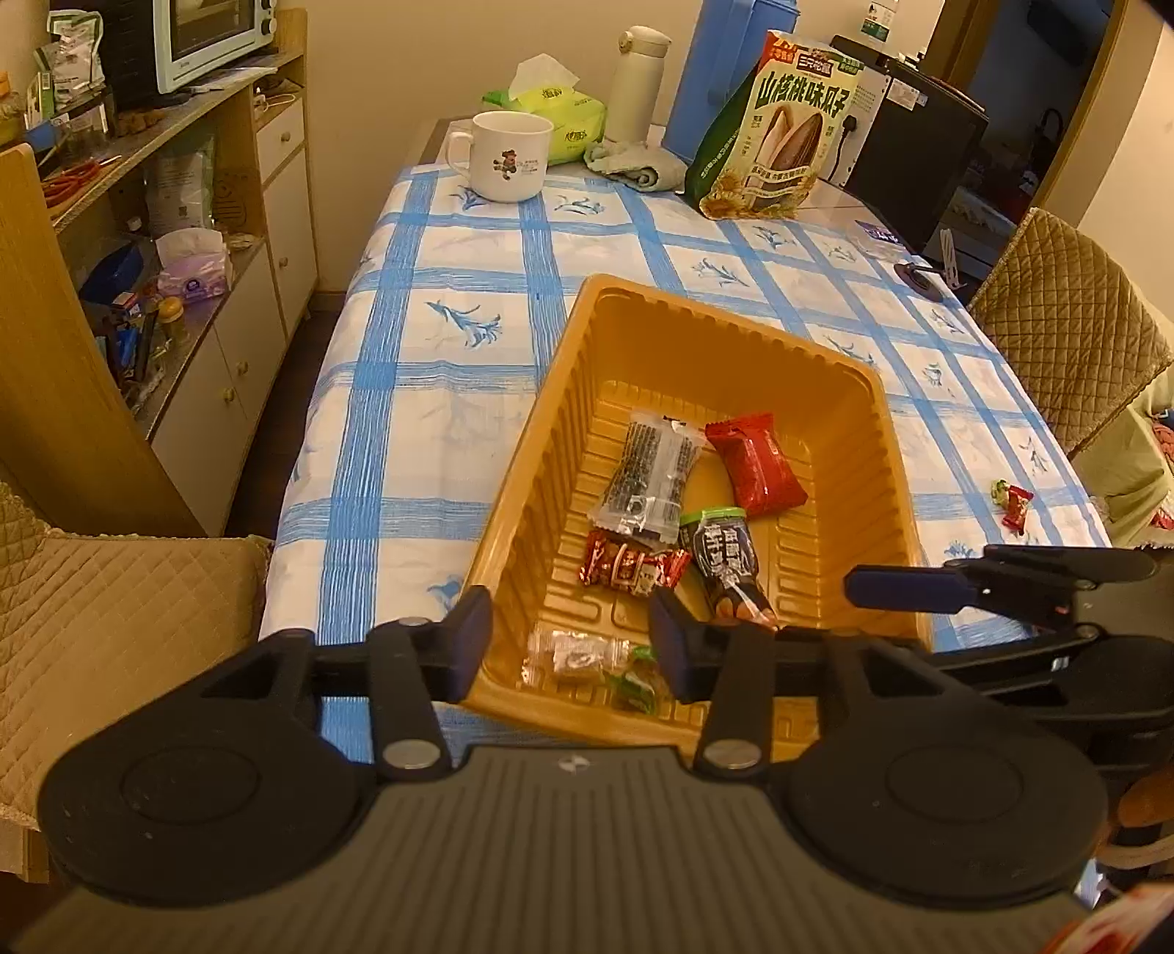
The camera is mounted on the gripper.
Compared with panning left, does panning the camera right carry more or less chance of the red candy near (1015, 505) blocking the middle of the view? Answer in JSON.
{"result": "more"}
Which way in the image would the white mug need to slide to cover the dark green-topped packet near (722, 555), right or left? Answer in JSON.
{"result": "right"}
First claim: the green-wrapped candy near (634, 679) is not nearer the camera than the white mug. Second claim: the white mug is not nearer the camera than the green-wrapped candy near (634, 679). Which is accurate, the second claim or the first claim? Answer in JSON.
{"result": "the second claim"}
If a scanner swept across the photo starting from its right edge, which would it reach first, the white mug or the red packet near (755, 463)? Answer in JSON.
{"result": "the red packet"}
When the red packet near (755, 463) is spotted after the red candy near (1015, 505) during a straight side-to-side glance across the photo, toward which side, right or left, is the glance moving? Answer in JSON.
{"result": "left"}
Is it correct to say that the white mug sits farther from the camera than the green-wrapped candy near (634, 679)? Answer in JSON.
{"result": "yes"}
